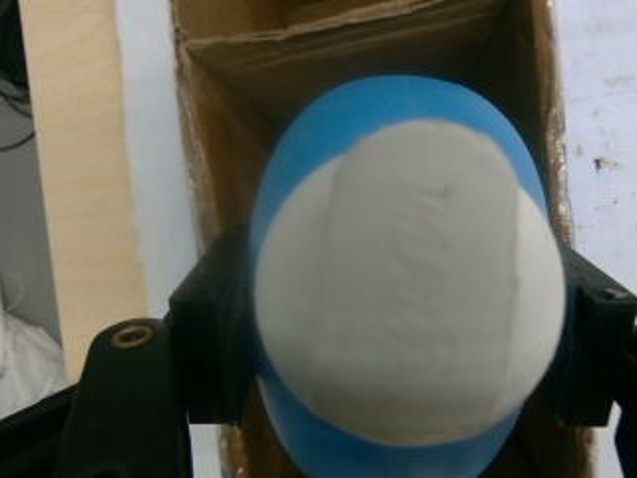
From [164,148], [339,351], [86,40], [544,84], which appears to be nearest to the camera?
[339,351]

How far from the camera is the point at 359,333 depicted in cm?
6.1

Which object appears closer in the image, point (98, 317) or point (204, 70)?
point (204, 70)

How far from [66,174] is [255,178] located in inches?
9.61

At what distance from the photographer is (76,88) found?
333 millimetres

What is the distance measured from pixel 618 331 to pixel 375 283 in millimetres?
44

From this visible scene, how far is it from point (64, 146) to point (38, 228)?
0.897 m

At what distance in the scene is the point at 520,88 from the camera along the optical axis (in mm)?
120

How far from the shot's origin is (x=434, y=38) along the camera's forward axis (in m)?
0.133

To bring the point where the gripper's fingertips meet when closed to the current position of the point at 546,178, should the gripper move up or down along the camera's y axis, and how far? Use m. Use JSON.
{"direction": "up", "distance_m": 0.023}

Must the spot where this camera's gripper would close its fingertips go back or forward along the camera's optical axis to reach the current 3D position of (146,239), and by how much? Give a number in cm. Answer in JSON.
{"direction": "forward", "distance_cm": 20.2}

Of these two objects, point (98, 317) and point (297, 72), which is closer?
point (297, 72)

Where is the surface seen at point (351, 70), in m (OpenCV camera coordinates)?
(0.011, -0.057, 0.147)

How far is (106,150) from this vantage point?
32.7 cm

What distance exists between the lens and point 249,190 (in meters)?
0.152

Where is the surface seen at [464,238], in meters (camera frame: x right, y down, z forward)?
(0.021, 0.000, 0.060)

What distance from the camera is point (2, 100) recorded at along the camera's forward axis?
110.7 centimetres

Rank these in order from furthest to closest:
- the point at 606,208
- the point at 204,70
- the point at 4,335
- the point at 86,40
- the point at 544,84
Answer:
the point at 4,335 → the point at 86,40 → the point at 606,208 → the point at 204,70 → the point at 544,84

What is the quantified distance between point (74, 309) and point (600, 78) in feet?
1.298

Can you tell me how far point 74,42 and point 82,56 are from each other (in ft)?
0.042

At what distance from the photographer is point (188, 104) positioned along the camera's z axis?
12.1 cm

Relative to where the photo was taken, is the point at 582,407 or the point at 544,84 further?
the point at 544,84

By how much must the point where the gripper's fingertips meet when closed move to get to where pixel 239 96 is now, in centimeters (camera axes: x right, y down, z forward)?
(-4.3, -5.8, 4.1)

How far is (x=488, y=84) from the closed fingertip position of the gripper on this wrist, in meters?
0.083

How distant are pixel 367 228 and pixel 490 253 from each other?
1.8cm

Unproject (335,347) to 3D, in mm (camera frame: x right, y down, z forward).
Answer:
(2, 15, 62)

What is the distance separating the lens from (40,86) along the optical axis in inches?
13.43
